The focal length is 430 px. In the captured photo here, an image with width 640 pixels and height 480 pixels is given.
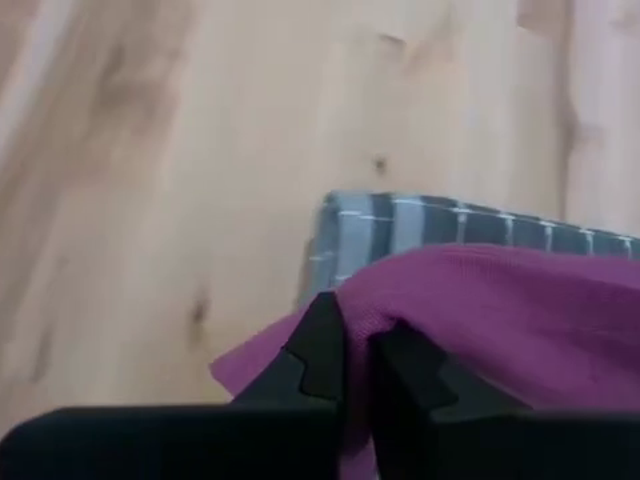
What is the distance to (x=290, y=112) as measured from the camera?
0.867 feet

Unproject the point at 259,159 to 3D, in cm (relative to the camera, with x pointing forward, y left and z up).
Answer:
(25.3, 3.6, 4.8)

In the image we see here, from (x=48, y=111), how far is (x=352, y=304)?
0.22m

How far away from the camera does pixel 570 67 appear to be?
1.095 feet

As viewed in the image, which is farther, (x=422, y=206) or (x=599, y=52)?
(x=599, y=52)

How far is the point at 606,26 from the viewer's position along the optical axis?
0.35 metres

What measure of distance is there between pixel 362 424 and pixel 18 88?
9.85 inches

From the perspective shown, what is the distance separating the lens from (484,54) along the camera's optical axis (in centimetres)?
31.5

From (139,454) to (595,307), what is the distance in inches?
4.50

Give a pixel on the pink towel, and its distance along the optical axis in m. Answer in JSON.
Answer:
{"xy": [396, 314], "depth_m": 0.091}

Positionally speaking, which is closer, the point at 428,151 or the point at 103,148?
the point at 103,148

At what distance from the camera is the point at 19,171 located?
216 mm

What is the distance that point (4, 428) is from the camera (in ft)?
0.62

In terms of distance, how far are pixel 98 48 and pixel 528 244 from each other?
0.920 ft

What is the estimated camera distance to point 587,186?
310mm

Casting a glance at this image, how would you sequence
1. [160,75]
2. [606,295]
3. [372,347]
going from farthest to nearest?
[160,75] > [606,295] > [372,347]

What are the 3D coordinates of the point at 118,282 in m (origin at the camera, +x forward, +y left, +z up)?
(0.217, 0.103, -0.021)

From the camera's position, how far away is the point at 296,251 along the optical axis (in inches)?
9.69
